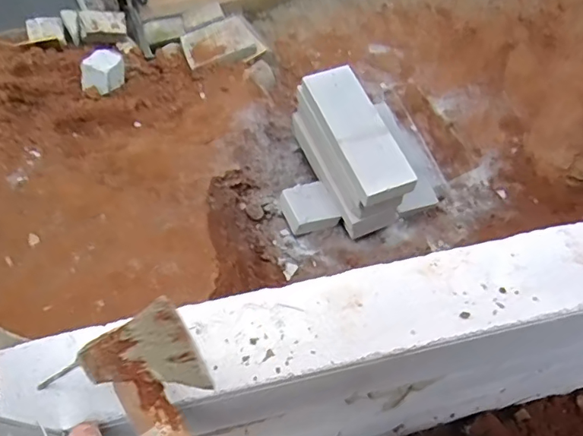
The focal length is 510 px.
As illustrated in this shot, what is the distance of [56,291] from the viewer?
1.583 meters

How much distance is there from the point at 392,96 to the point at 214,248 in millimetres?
1391

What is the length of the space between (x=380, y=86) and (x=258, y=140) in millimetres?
752

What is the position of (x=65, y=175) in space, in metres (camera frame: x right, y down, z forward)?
(-0.726, -0.137, 1.697)

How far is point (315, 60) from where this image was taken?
102.16 inches

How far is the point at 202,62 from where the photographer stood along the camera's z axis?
7.889ft

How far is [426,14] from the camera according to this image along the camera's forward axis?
8.721 feet

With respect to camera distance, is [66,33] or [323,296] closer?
[323,296]

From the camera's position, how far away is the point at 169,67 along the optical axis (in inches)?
95.08

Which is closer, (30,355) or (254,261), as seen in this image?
(30,355)

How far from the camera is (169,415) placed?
0.327 metres

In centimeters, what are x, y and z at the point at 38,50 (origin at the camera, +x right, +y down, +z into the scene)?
(-113.9, -75.4, 240.4)

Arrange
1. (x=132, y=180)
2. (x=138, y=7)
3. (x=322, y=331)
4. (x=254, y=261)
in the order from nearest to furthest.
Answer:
(x=322, y=331), (x=132, y=180), (x=254, y=261), (x=138, y=7)

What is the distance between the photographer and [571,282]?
40.8cm

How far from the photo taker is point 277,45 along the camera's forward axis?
2748 mm

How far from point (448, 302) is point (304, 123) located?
1.807 metres

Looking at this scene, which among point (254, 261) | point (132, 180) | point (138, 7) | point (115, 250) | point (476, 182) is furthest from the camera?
point (138, 7)

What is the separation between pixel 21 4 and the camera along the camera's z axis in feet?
8.095

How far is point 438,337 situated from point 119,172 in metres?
1.610

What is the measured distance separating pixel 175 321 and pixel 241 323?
12.0 cm

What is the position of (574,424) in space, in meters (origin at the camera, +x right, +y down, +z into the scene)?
(0.827, 0.605, 1.440)

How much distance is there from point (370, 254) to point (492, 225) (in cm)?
56.4

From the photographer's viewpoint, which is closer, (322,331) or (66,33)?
(322,331)
